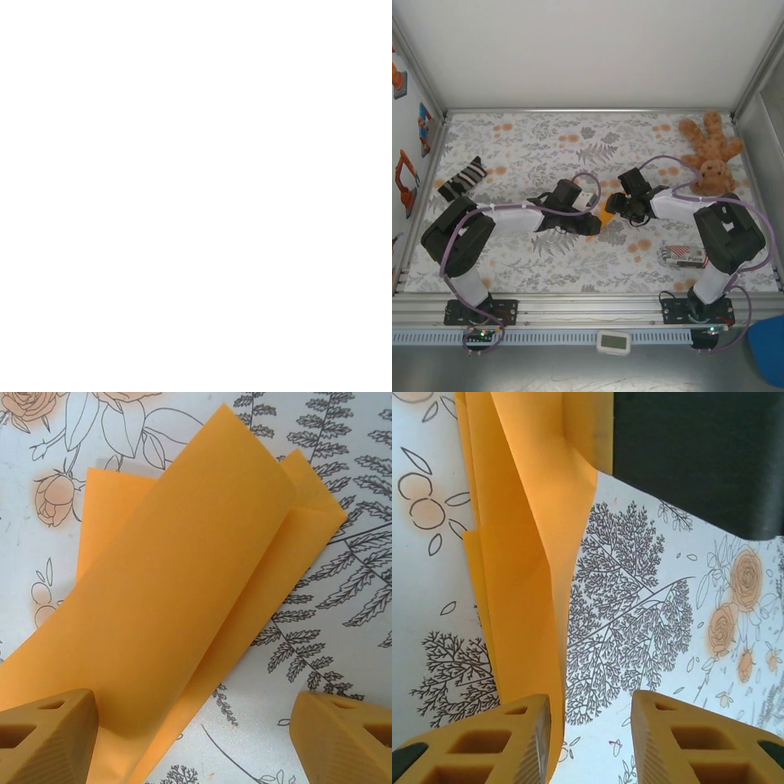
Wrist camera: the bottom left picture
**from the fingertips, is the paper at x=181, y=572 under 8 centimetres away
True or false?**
true

